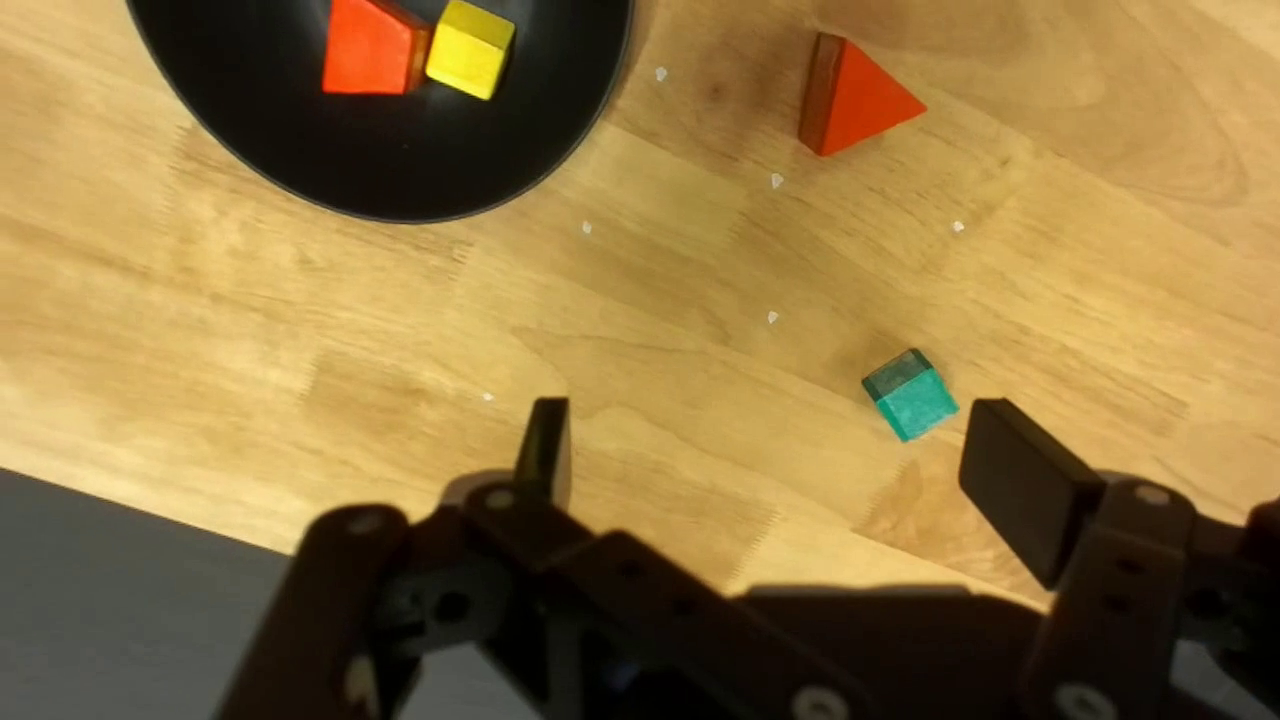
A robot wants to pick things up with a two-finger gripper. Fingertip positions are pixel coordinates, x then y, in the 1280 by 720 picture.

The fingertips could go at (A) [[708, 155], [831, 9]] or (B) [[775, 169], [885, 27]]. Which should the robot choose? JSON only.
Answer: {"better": "B", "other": "slips"}

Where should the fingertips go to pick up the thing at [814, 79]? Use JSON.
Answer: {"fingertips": [[801, 170], [872, 27]]}

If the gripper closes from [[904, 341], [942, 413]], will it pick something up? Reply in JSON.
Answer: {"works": true}

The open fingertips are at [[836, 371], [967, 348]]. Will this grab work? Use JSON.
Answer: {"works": false, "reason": "slips"}

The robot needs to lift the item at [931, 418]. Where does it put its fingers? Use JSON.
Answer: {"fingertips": [[860, 416], [951, 360]]}

